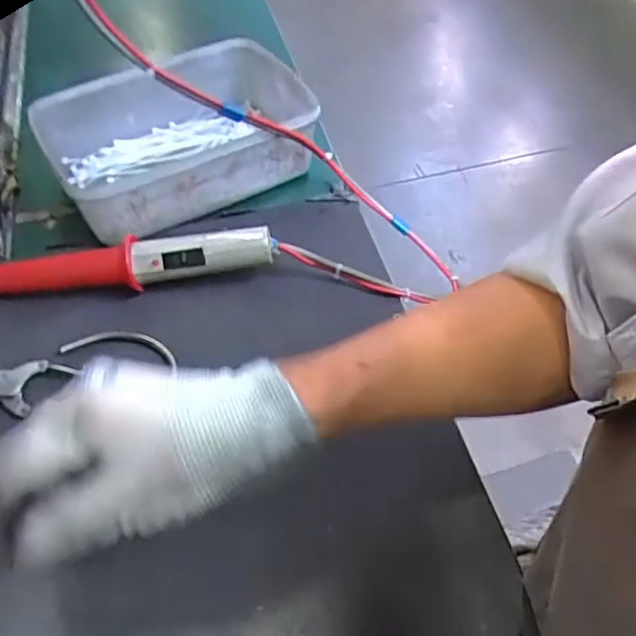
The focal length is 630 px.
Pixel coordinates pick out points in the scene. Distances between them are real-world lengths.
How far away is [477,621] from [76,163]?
524 mm

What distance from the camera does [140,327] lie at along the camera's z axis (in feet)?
1.652

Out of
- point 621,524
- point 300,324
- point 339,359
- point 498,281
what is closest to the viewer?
point 621,524

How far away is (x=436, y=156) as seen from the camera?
2.062m

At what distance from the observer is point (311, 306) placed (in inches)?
20.09

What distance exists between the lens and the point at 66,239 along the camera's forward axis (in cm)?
55.7

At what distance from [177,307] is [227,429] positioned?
0.814 ft

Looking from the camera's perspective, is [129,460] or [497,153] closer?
[129,460]

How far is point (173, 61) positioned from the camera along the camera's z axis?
65.5 cm

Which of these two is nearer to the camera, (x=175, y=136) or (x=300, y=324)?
(x=300, y=324)

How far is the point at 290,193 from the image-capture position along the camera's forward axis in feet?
1.938

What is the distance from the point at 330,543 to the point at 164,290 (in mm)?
243

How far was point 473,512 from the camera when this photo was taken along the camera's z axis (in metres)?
0.379

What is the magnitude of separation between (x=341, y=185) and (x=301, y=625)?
379mm

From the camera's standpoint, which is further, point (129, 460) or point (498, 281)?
point (498, 281)

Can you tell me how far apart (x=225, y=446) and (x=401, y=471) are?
14.8cm

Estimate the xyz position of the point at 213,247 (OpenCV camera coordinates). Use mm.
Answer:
(-80, -55, 485)

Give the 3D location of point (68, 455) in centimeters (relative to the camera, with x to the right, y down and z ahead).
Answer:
(-10.3, 5.7, 26.1)

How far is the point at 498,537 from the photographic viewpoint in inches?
14.60

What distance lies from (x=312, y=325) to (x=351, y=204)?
132 millimetres

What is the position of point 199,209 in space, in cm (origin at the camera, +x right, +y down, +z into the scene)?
(-10.4, -9.5, 55.1)

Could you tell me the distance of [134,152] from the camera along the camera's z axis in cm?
62.6

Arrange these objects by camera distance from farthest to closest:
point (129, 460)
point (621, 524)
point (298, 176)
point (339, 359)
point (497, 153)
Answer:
point (497, 153) > point (298, 176) > point (339, 359) > point (129, 460) > point (621, 524)
